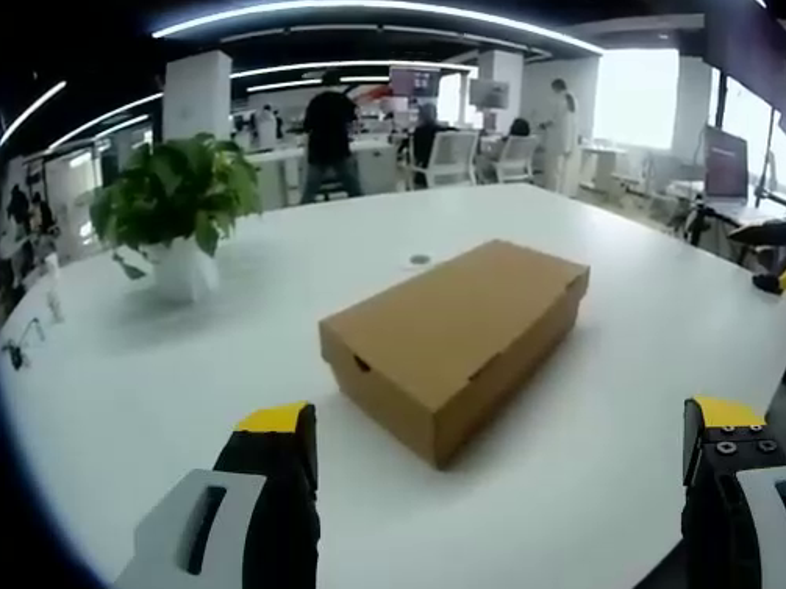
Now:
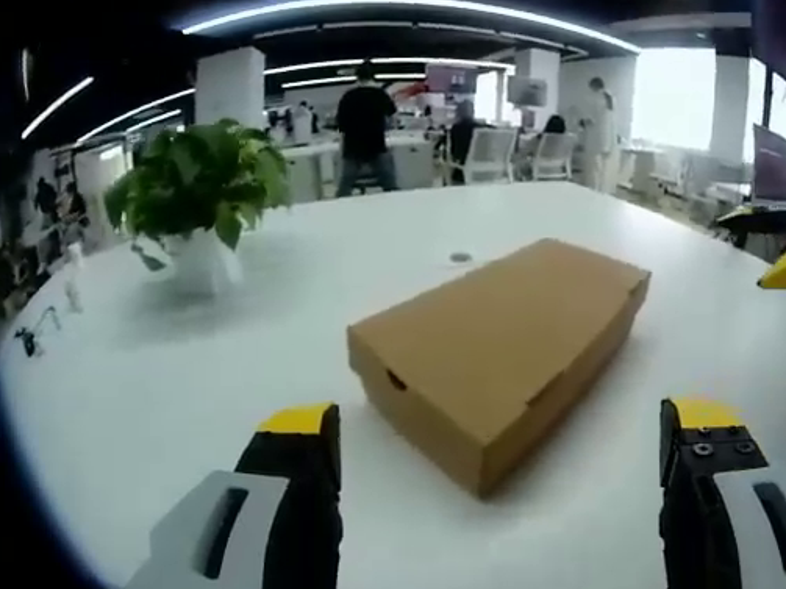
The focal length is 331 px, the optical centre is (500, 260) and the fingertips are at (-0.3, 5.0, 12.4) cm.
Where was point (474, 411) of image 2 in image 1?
[426, 384]
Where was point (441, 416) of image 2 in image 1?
[399, 390]
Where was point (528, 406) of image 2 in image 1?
[470, 381]
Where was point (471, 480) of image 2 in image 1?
[428, 451]
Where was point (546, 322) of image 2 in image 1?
[489, 312]
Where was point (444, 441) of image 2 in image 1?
[403, 414]
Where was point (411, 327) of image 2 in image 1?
[374, 319]
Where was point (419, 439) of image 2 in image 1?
[385, 420]
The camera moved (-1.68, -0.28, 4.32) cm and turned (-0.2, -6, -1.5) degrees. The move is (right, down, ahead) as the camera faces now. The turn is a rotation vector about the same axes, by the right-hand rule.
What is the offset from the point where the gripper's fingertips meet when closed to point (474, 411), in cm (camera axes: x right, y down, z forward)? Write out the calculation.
In image 1: (426, 384)
Lens distortion: small
With the camera's turn undone = (426, 384) rotated by (0.2, 6, 1.5) degrees = (459, 379)
Parallax in y = 379 − 411 = -32 px
Pixels from centre = 379 − 260 = 119 px
Depth = (focal length × move down − pixels from centre × move ahead) / parallax = (331 × (-0.28) − 119 × 4.32) / (-32) = (-92.68 − 514.08) / (-32) = -606.76 / (-32) = 19.0 cm
Right of the camera ≈ -1.6 cm
Down from the camera ≈ 9.4 cm
From the fingertips = (right, down, depth) − fingertips = (-1.6, 9.4, 19.0) − (-0.3, 5.0, 12.4) = (-1.3, 4.4, 6.6) cm
Between the fingers? no
